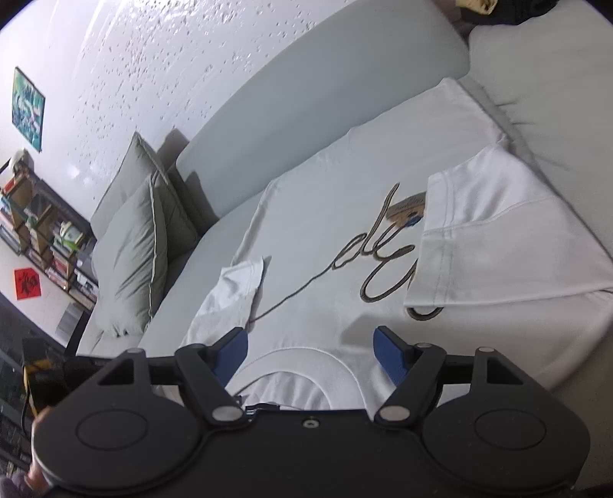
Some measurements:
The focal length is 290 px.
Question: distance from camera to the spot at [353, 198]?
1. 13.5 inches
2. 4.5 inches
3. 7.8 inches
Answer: 1

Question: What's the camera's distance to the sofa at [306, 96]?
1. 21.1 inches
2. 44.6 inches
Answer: 1

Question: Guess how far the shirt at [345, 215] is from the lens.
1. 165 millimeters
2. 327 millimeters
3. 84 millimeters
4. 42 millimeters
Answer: 2

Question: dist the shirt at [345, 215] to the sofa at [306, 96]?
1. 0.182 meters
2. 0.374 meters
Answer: 2

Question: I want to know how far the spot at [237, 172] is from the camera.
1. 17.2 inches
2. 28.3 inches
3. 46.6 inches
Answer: 2

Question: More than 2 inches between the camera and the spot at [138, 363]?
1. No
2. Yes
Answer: 2

